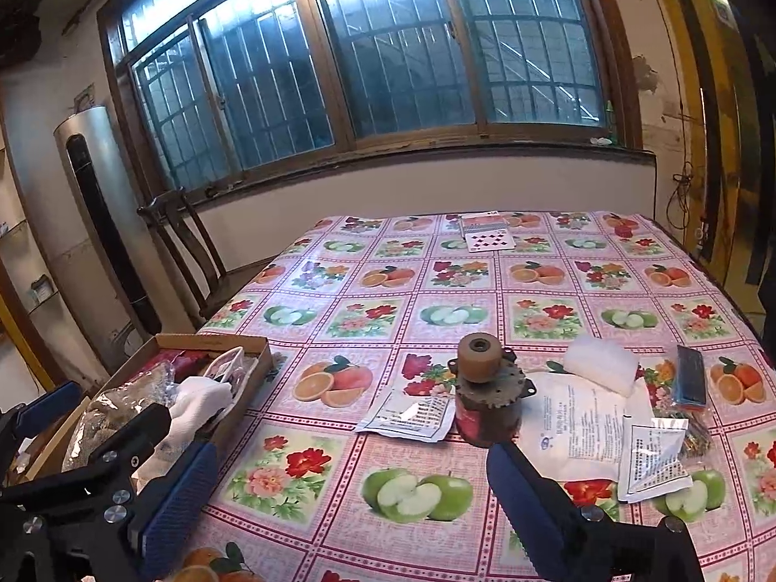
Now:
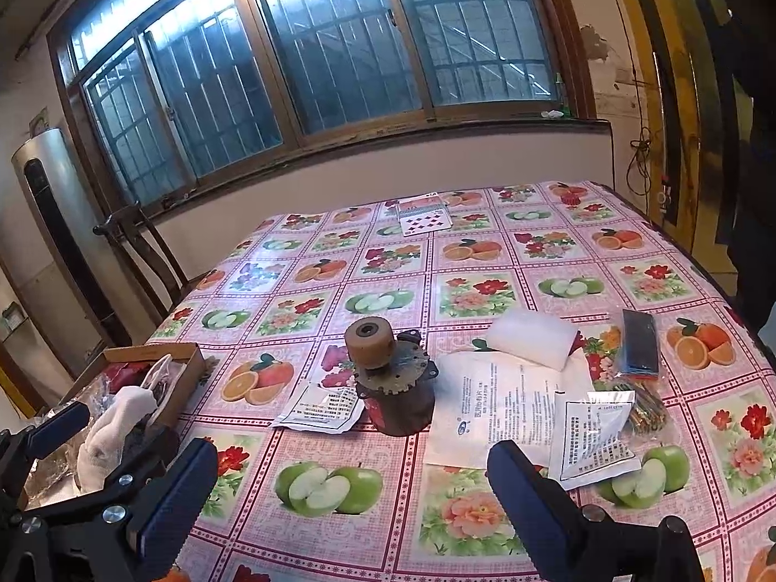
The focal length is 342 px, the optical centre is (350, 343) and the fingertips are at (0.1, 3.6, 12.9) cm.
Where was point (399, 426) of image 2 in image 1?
[487, 438]
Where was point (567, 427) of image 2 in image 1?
[633, 447]
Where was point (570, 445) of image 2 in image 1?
[635, 463]
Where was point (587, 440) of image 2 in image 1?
[649, 459]
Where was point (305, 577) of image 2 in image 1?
out of view
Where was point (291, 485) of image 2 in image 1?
[380, 491]
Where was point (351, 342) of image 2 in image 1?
[465, 356]
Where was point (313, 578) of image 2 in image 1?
out of view
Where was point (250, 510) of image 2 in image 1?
[335, 515]
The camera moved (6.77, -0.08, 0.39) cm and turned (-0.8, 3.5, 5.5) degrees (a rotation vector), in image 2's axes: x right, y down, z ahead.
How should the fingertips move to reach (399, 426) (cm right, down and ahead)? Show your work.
Match in image 1: (487, 438)
Lens distortion: too large to triangulate
Estimated depth ≈ 26.1 cm
Right of the camera ≈ 3.9 cm
Down from the camera ≈ 6.5 cm
Offset = (right, down, depth) - fingertips = (3.9, 6.5, 26.1) - (0.1, 3.6, 12.9) = (3.8, 2.9, 13.2) cm
Between the fingers? no
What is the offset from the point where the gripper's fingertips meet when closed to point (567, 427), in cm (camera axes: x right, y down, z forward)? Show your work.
Match in image 1: (633, 447)
Lens distortion: too large to triangulate
Estimated depth ≈ 21.3 cm
Right of the camera ≈ 16.3 cm
Down from the camera ≈ 6.3 cm
Offset = (right, down, depth) - fingertips = (16.3, 6.3, 21.3) - (0.1, 3.6, 12.9) = (16.2, 2.7, 8.4) cm
Between the fingers? no
